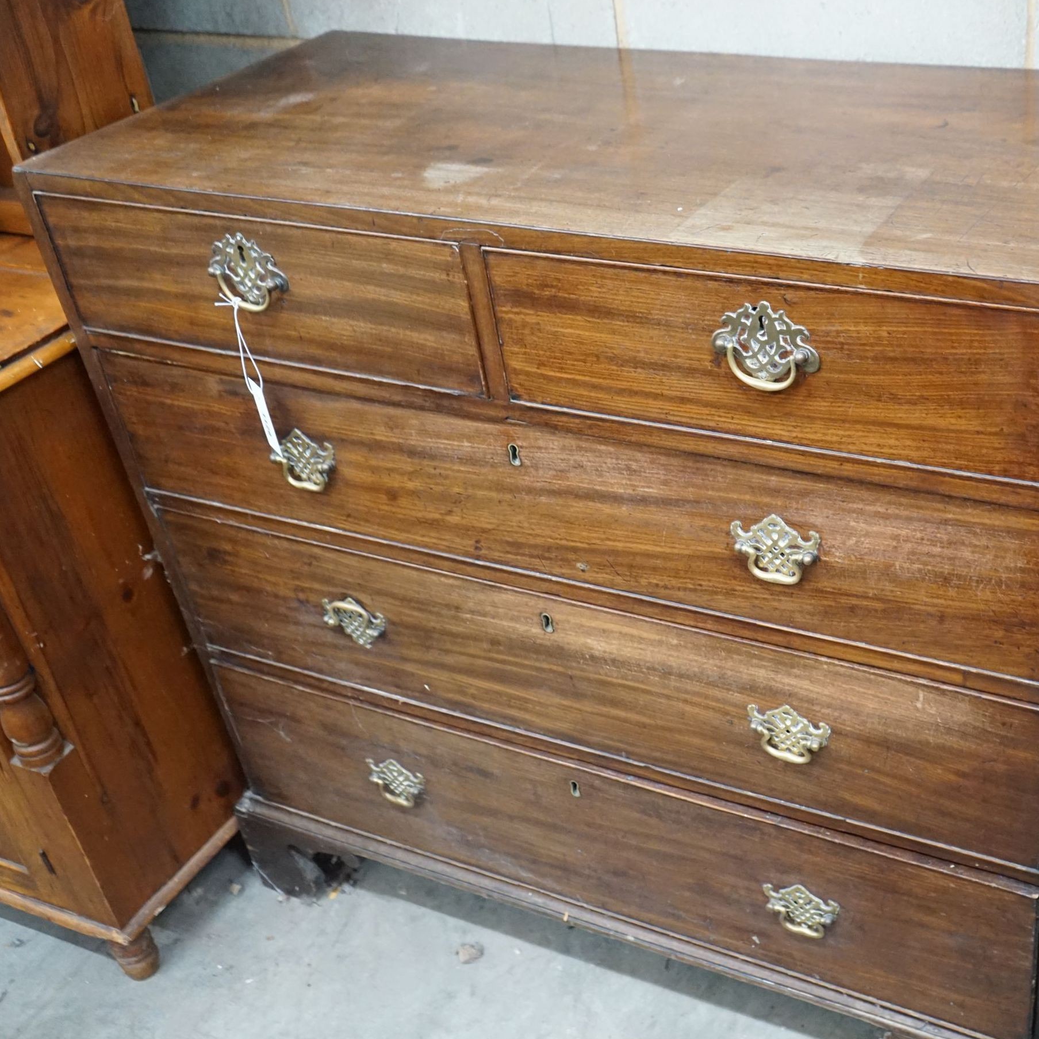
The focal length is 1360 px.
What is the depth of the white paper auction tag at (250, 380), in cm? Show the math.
Edges: (223, 294), (285, 460)
True span: about 18.2 cm
Span in pixels = sqrt((285 - 223)^2 + (460 - 294)^2) = 177 px
Distance from the camera = focal length * true span / span in pixels = 1360 * 18.2 / 177 = 139.8 cm
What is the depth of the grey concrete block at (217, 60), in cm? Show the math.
Edges: (134, 31), (299, 40)
True span: about 23.4 cm
Span in pixels = sqrt((299 - 134)^2 + (40 - 31)^2) = 165 px
Distance from the camera = focal length * true span / span in pixels = 1360 * 23.4 / 165 = 192.9 cm
